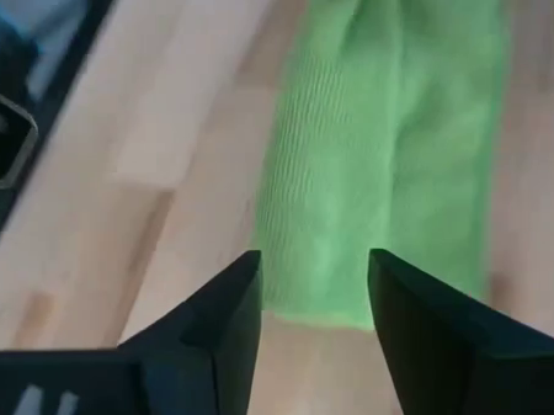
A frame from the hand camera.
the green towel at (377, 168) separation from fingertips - 0.08m.
